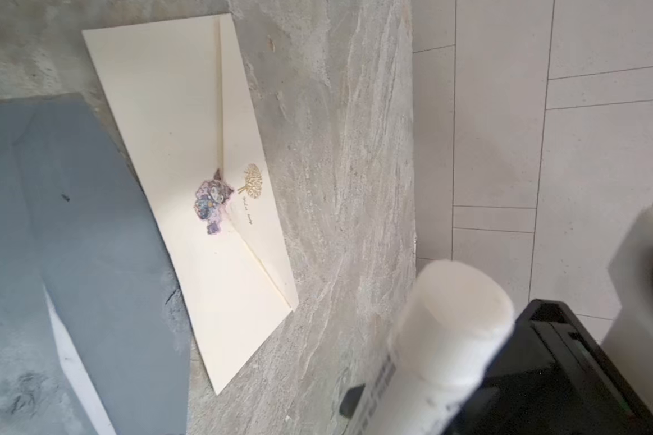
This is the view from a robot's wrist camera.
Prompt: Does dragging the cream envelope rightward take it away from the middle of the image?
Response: no

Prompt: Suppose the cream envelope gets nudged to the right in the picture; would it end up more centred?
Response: yes

